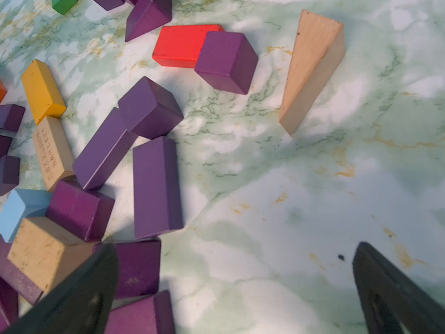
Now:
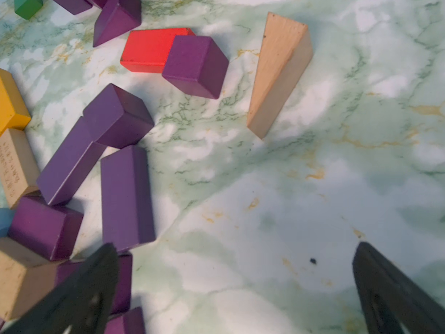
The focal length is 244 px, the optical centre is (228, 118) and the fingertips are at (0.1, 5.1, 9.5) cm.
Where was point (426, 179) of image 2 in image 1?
out of view
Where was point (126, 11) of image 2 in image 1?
[158, 7]
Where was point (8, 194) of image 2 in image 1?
[46, 178]
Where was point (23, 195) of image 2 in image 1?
[60, 179]
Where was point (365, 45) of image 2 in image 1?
[401, 44]
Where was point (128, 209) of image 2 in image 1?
[159, 197]
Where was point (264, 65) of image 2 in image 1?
[297, 62]
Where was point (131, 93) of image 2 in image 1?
[162, 86]
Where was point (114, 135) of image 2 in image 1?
[147, 126]
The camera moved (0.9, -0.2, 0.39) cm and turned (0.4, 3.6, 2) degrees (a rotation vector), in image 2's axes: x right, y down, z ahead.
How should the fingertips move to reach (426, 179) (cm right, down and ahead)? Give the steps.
Match in image 1: out of view, so can't triangulate
Estimated depth ≈ 11.5 cm
Right of the camera ≈ 9.3 cm
Down from the camera ≈ 2.7 cm
From the fingertips = (right, down, depth) - fingertips = (9.3, 2.7, 11.5) - (0.1, 5.1, 9.5) = (9.2, -2.4, 2.0) cm
Between the fingers? no
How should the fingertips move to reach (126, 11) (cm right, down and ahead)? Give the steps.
Match in image 1: (158, 7)
Lens distortion: small, but non-square pixels can throw off triangulation
Estimated depth ≈ 20.8 cm
Right of the camera ≈ -8.8 cm
Down from the camera ≈ -8.6 cm
From the fingertips = (right, down, depth) - fingertips = (-8.8, -8.6, 20.8) - (0.1, 5.1, 9.5) = (-8.9, -13.7, 11.3) cm
Between the fingers? no
